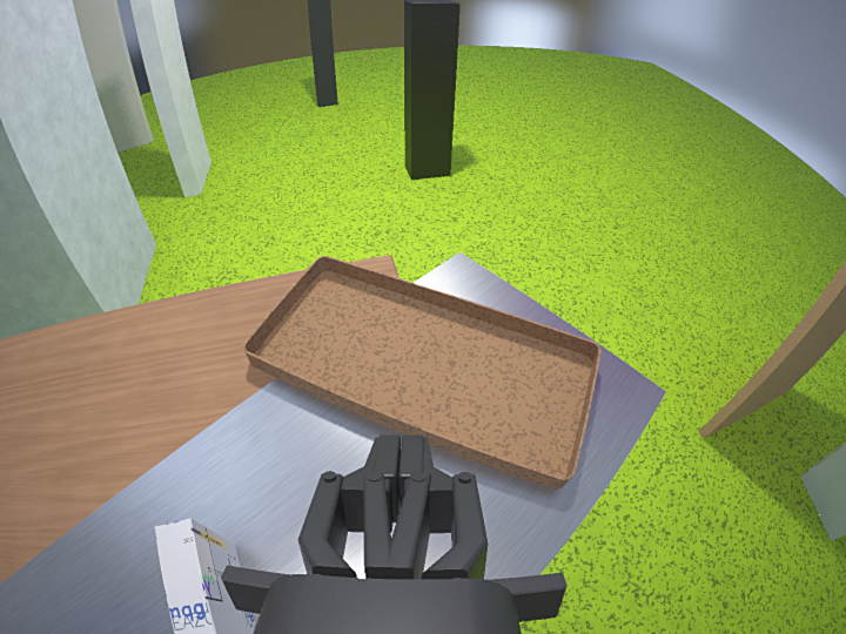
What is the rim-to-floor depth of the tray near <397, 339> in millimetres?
18
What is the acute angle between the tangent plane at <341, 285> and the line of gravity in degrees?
90
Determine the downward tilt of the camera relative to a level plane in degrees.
49
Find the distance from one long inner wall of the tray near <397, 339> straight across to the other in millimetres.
121
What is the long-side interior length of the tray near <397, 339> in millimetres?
263
